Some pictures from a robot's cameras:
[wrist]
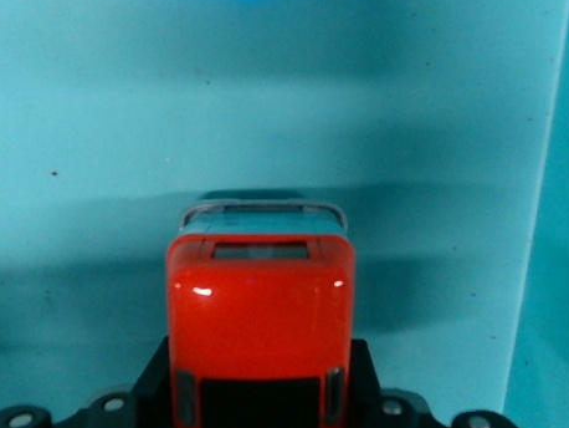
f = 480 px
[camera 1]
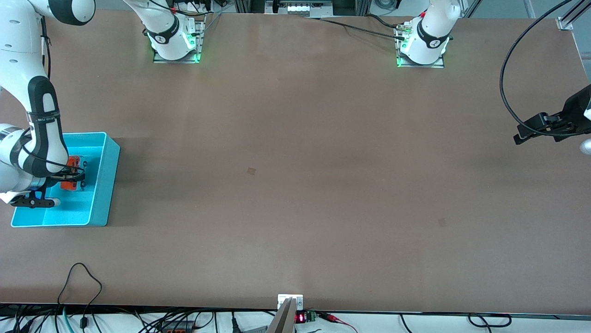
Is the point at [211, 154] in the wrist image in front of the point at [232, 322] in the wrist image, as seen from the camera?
No.

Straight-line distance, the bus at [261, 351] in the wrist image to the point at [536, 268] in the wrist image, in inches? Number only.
4.5

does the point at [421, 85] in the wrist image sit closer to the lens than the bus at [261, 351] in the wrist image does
No.

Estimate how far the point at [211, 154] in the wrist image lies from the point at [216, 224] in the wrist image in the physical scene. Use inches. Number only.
1.1

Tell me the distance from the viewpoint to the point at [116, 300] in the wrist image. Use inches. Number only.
7.1

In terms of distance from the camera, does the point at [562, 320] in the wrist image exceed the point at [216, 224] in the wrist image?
Yes.

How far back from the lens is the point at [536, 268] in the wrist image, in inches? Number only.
6.9

